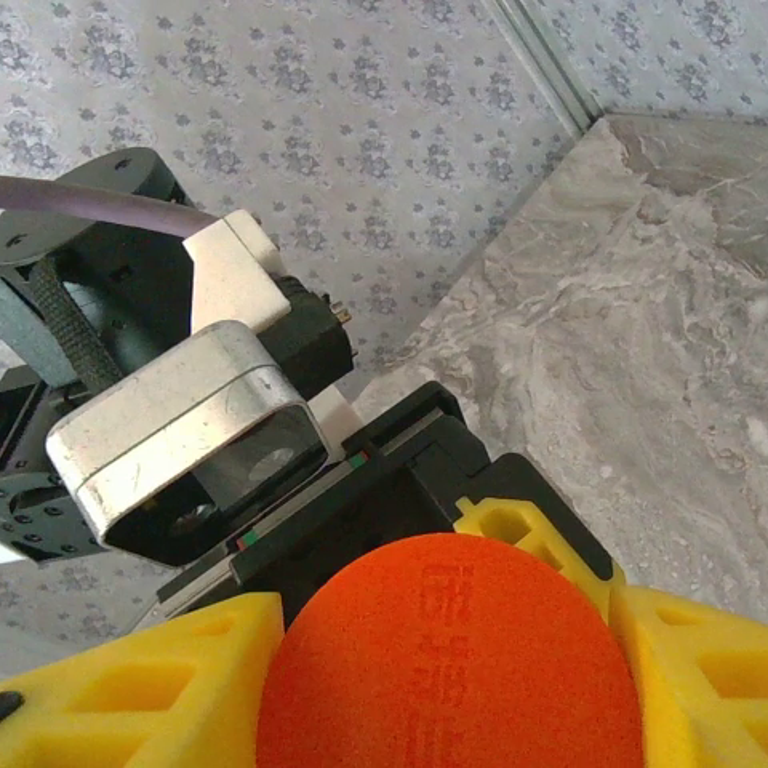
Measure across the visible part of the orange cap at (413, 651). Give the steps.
True size ≈ 4.3 cm
Edge pixels: (279, 651), (620, 651)
Size in pixels = 620 − 279 = 341 px
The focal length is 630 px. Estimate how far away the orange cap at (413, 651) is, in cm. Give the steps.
Depth = focal length × true size / size in pixels = 630 × 4.3 / 341 = 7.9 cm
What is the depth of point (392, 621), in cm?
7.9
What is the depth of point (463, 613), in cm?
7.9
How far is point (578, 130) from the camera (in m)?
0.821
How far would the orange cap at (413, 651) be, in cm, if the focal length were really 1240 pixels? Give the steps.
Depth = focal length × true size / size in pixels = 1240 × 4.3 / 341 = 15.6 cm
